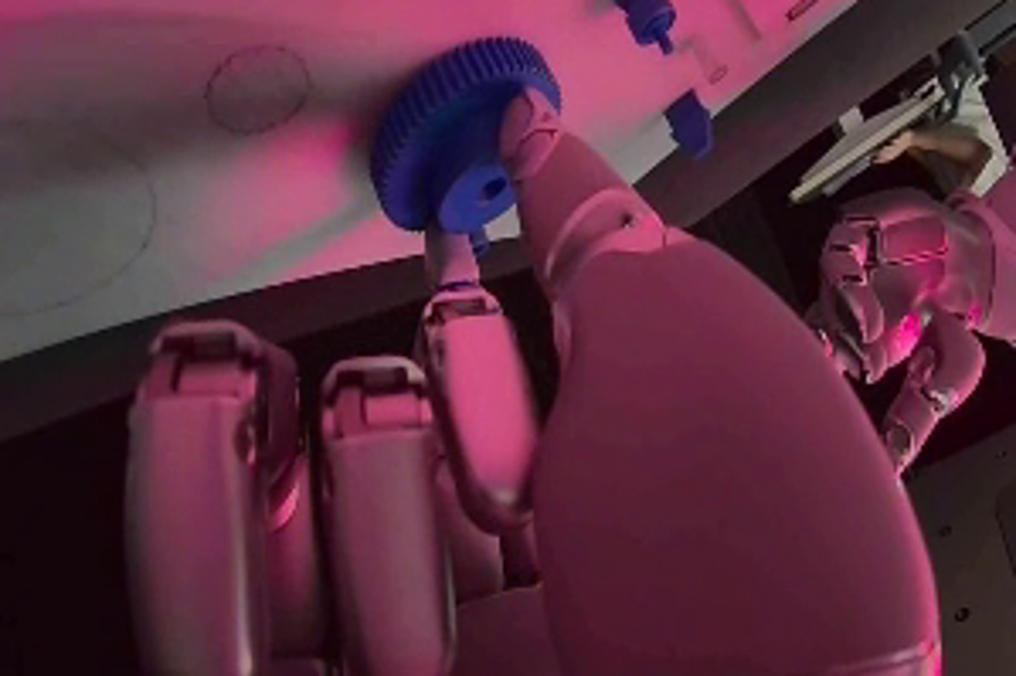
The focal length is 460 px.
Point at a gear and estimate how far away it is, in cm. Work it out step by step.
Pixel: (467, 137)
Edges: (408, 230), (508, 37)
Size in the image = sqrt((508 - 408)^2 + (230 - 37)^2) = 217 px
Physical size ≈ 5.7 cm
Distance from the camera = focal length * physical size / size in the image = 460 * 5.7 / 217 = 12.1 cm
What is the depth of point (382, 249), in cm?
18.7
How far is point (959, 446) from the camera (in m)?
2.24
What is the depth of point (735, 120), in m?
0.31
